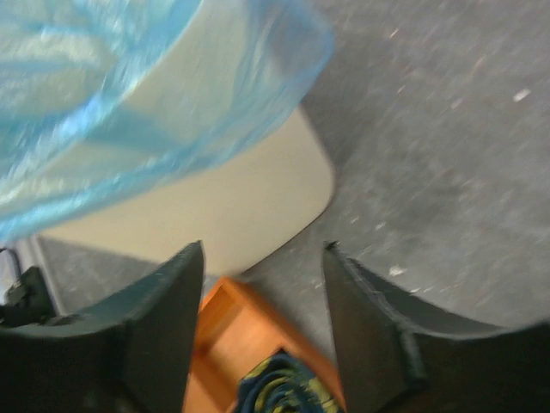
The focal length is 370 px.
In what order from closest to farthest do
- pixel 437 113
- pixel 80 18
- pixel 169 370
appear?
pixel 169 370 → pixel 80 18 → pixel 437 113

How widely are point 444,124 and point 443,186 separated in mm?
66

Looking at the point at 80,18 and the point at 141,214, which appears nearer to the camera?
the point at 141,214

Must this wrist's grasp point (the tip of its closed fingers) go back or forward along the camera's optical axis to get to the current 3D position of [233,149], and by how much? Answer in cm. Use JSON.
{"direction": "forward", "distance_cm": 6.2}

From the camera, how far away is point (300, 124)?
291 mm

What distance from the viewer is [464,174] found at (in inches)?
13.74

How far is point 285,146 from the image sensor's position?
28.7 cm

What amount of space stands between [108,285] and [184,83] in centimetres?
39.4

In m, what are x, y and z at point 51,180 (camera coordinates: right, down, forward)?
(-0.108, -0.013, 0.175)

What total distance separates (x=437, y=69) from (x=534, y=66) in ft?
0.280

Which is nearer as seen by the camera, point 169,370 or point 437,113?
point 169,370

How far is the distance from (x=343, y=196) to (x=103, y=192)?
0.260 meters

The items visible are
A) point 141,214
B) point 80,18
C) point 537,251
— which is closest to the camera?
point 141,214

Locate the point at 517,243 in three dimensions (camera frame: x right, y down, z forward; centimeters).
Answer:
(20.3, 3.1, 31.3)

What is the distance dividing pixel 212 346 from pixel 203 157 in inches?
10.16

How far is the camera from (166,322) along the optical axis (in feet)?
0.306

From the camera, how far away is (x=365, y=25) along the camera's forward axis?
0.455 metres

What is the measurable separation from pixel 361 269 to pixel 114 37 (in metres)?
0.275

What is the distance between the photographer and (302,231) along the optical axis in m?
0.398

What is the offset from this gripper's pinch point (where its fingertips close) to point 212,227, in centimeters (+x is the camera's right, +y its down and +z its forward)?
(-4.6, 0.0, 15.5)

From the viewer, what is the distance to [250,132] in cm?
21.1

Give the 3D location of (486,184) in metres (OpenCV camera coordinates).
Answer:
(0.191, -0.020, 0.338)

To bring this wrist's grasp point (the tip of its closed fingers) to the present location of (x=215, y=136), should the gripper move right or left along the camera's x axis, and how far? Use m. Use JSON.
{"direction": "left", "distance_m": 0.027}

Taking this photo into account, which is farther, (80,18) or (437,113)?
(437,113)

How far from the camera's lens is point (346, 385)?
11.0 cm

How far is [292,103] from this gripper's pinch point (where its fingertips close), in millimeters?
103

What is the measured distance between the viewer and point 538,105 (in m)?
0.343
